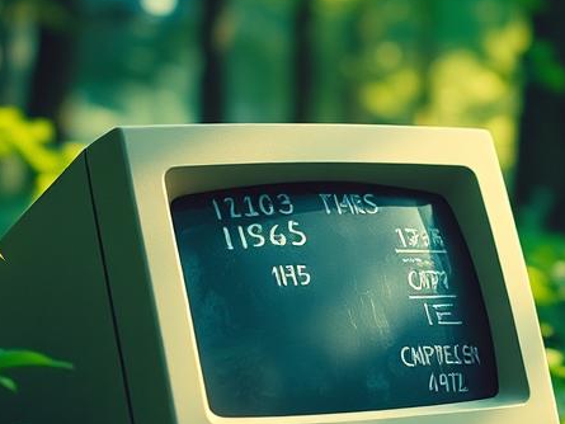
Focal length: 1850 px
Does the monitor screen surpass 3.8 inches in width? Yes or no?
yes
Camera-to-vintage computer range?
45.1 inches
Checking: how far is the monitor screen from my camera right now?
47.3 inches
